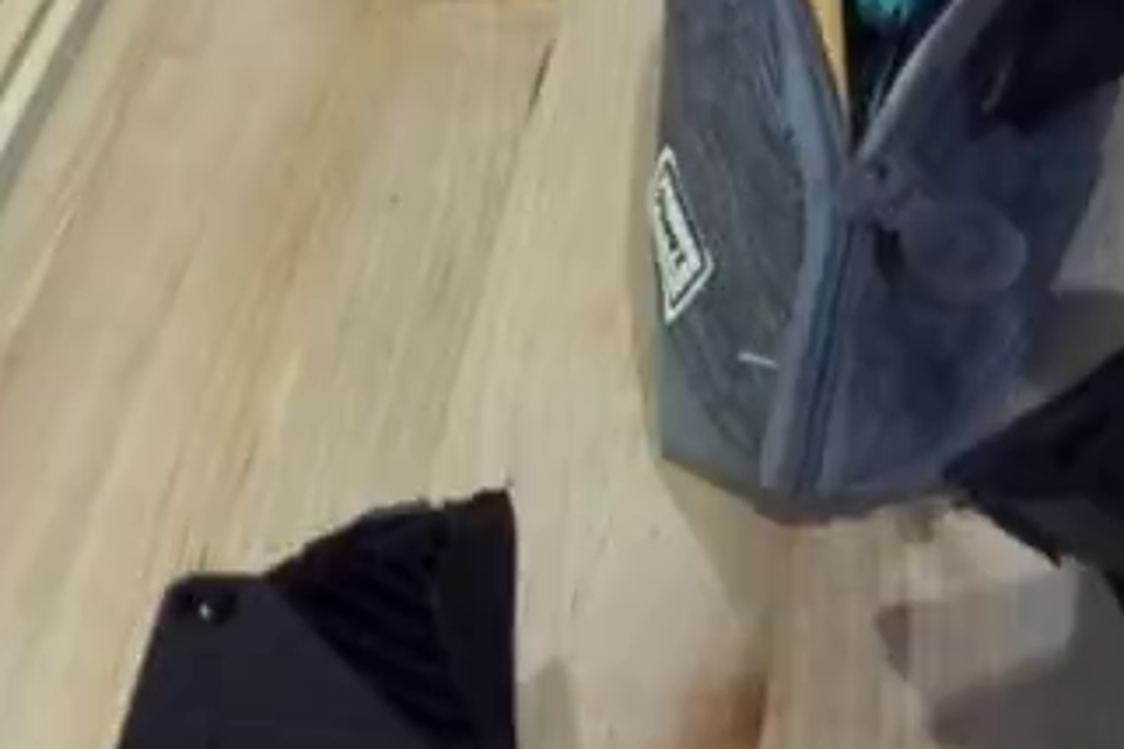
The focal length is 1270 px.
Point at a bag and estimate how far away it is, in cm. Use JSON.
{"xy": [852, 257], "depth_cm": 24.6}
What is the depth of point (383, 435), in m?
0.34
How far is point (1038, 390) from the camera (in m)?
0.31
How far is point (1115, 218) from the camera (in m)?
0.33
